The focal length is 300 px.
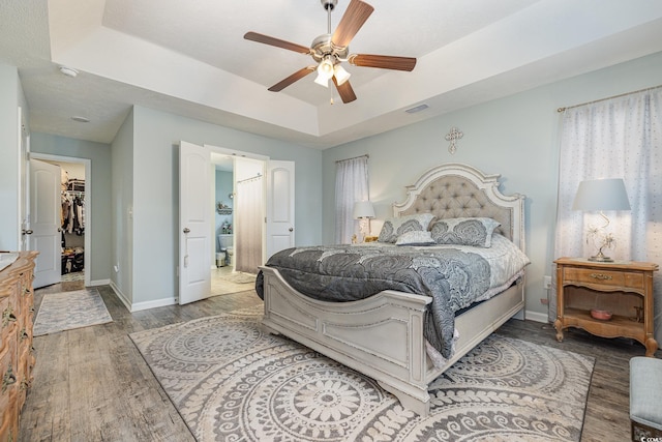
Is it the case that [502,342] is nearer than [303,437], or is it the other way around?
[303,437]

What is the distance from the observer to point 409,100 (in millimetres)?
3562

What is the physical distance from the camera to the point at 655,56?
254 centimetres

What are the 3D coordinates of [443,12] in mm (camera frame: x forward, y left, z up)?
(2604, -969, 1795)

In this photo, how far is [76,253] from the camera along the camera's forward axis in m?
6.25

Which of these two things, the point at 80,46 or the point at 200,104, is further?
the point at 200,104

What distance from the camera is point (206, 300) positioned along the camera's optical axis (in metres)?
3.96

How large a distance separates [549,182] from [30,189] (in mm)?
6944

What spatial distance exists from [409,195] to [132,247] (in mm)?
3548

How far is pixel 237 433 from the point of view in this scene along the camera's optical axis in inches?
58.2

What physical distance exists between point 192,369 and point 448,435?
1.67 m

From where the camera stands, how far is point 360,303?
1903 mm

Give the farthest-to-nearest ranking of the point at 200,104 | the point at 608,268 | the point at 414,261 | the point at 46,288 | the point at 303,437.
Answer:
the point at 46,288
the point at 200,104
the point at 608,268
the point at 414,261
the point at 303,437

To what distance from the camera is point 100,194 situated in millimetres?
5145

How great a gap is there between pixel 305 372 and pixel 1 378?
4.91 ft

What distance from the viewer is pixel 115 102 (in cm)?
351

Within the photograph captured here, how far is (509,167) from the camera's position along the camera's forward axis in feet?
11.0

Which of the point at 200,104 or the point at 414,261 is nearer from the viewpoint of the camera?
the point at 414,261

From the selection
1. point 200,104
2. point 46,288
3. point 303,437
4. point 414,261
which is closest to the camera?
point 303,437

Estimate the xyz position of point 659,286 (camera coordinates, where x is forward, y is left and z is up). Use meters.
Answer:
(2.50, -2.72, -0.54)

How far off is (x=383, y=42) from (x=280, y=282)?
2.54 meters

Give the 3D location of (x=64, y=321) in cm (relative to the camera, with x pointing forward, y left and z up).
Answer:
(315, 278, -105)

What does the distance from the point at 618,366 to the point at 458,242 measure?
55.9 inches
